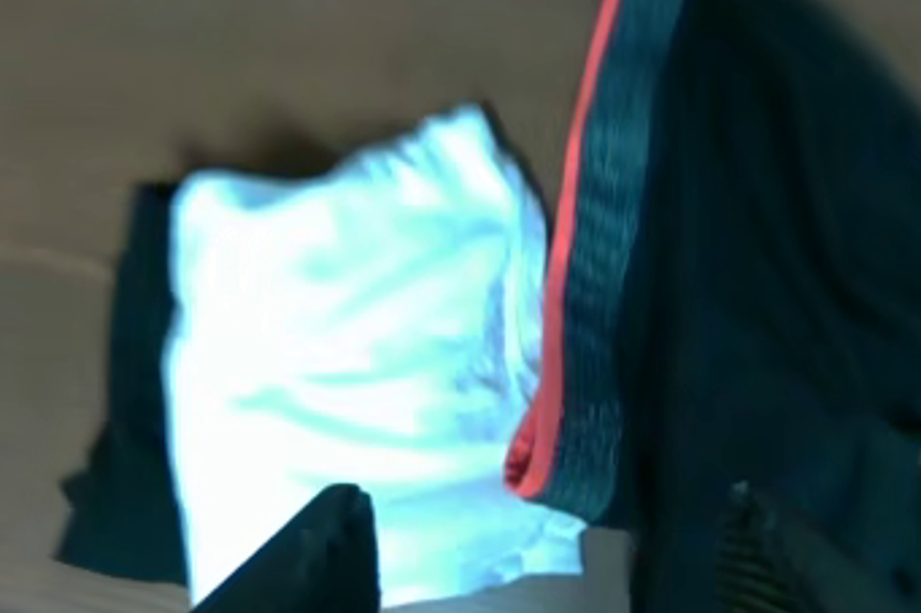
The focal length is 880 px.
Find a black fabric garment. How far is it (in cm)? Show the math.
Location: (125, 522)
Opposite edges: (121, 252), (121, 576)
Apparent size = 576 - 252 = 324 px
Actual size ≈ 16.1 cm
Depth = focal length * actual size / apparent size = 880 * 16.1 / 324 = 43.7 cm
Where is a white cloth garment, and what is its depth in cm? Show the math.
Location: (355, 347)
Opposite edges: (336, 171), (391, 605)
Apparent size = sqrt((391 - 336)^2 + (605 - 171)^2) = 437 px
Actual size ≈ 20.9 cm
Depth = focal length * actual size / apparent size = 880 * 20.9 / 437 = 42.1 cm
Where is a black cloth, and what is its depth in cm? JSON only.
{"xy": [822, 306], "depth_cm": 47.0}
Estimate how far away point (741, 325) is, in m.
0.45
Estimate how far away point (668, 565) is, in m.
0.42
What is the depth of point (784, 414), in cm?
43.8
